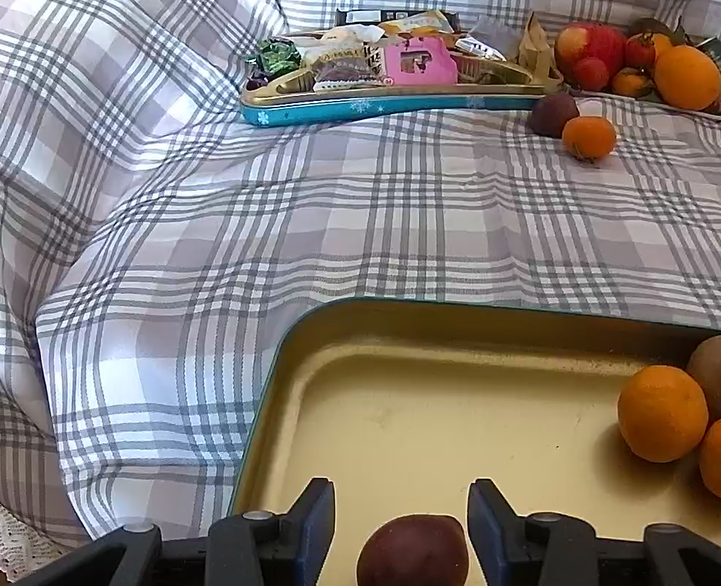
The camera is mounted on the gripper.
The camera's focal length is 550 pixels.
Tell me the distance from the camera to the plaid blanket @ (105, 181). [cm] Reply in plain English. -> In this image, the depth of the plaid blanket @ (105, 181) is roughly 42.9 cm.
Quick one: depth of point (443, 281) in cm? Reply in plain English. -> The depth of point (443, 281) is 29.6 cm.
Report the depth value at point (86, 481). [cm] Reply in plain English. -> Measured from the camera, point (86, 481) is 27.9 cm away.
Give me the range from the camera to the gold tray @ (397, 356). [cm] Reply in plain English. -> The picture puts the gold tray @ (397, 356) at a depth of 27.0 cm.
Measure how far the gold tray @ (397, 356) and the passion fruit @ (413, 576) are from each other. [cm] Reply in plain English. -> Measured in 3D, the distance from the gold tray @ (397, 356) to the passion fruit @ (413, 576) is 12.4 cm.
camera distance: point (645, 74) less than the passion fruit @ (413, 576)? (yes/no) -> no
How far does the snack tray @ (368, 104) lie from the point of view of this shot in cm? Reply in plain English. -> Measured from the camera, the snack tray @ (368, 104) is 45.7 cm away.
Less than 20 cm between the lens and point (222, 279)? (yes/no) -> no
